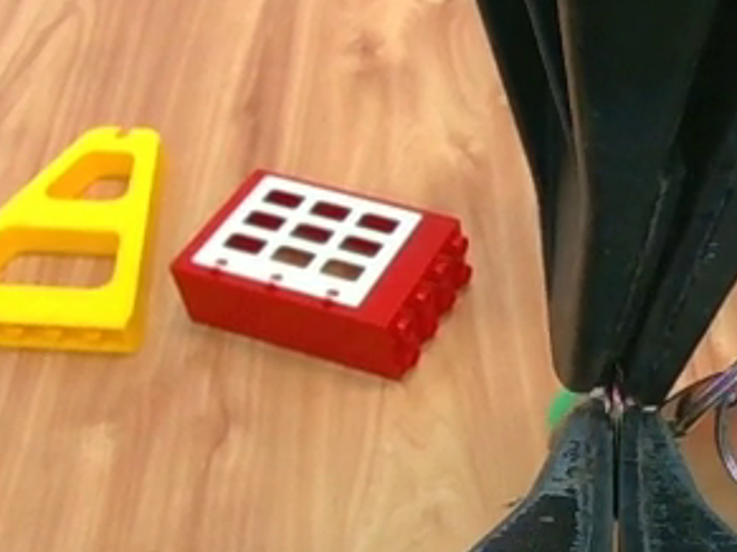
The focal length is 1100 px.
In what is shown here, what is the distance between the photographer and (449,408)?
16.54 inches

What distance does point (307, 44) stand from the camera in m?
0.615

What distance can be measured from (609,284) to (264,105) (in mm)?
463

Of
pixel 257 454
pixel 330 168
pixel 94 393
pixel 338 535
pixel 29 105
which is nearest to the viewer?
pixel 338 535

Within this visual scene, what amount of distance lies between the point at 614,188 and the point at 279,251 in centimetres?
33.6

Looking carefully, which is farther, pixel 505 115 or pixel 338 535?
pixel 505 115

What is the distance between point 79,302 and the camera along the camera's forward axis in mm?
470

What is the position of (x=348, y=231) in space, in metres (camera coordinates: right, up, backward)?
(-0.006, 0.018, -0.451)

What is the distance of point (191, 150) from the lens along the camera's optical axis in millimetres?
560

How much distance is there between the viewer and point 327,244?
1.470 ft

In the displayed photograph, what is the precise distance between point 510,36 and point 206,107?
17.61 inches

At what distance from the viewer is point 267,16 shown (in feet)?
2.100

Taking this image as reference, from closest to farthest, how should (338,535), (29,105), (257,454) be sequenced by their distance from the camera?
(338,535) < (257,454) < (29,105)

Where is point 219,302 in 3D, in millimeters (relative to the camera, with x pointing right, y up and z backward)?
(-56, -11, -456)

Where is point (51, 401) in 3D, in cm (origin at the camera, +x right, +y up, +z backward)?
(-11.7, -4.8, -45.7)

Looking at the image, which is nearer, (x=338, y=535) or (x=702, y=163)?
(x=702, y=163)

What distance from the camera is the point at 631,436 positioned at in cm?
12.6

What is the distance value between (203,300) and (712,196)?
0.357 m

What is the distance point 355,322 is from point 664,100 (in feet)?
1.040

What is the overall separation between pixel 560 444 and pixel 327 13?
534mm

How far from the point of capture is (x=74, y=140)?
0.577 m

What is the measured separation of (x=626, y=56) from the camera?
0.337 feet
